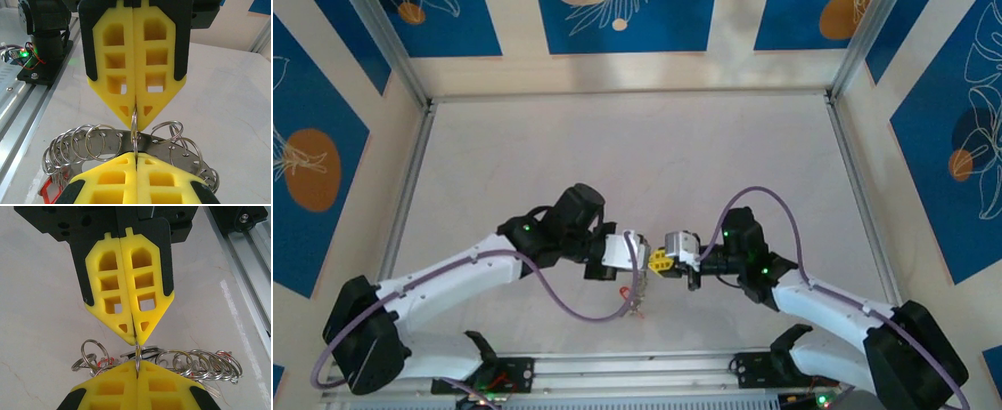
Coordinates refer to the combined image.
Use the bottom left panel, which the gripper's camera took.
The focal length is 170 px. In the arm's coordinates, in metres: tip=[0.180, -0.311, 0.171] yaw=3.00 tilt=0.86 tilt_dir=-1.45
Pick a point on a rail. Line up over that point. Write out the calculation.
Rail: at (254, 244)
Where the gripper would land: (170, 372)
Offset right in the image ≈ 0.147 m
Offset up in the image ≈ 0.186 m
Image right, in the arm's axes = (cos(yaw), sin(yaw)) = (cos(3.00), sin(3.00)) = (-0.990, 0.141)
Image up, in the arm's axes = (-sin(yaw), cos(yaw)) = (-0.141, -0.990)
Move = offset right × image right + offset up × image up = 0.147 × (-0.990, 0.141) + 0.186 × (-0.141, -0.990) = (-0.172, -0.163) m
Target = tip + move = (0.180, -0.311) + (-0.172, -0.163) = (0.008, -0.474) m
Distance to move = √((-0.172)² + (-0.163)²) = 0.237 m
Lined up to begin with (within 0.02 m)? 0.237 ≥ 0.02, so no
